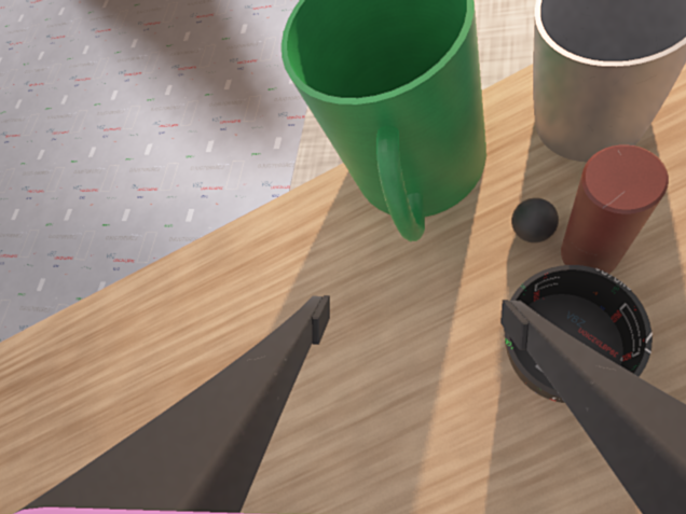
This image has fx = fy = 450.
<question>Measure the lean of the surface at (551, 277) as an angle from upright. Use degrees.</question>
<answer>1 deg</answer>
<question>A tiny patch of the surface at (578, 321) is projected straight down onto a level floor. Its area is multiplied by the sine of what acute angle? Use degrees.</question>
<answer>90 deg</answer>
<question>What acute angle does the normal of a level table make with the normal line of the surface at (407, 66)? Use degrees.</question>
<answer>90 deg</answer>
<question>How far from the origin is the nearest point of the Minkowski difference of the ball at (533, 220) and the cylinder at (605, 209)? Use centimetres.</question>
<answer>0.5 centimeters</answer>
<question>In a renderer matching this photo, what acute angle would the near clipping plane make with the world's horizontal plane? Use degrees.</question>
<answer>29 deg</answer>
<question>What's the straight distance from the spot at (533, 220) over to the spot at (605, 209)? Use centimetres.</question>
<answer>6.7 centimeters</answer>
